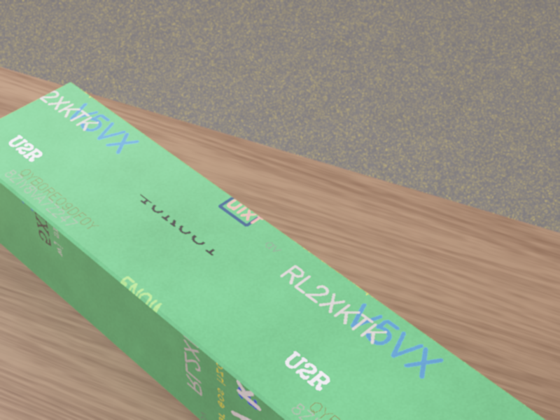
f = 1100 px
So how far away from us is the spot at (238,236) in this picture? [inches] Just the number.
13.0
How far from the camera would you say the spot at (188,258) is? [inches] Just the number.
12.8
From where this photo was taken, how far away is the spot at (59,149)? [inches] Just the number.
14.2
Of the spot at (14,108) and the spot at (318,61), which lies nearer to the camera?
spot at (14,108)
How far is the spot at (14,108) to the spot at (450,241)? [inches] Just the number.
7.1
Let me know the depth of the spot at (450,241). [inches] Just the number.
15.0
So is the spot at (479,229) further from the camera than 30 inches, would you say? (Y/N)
N
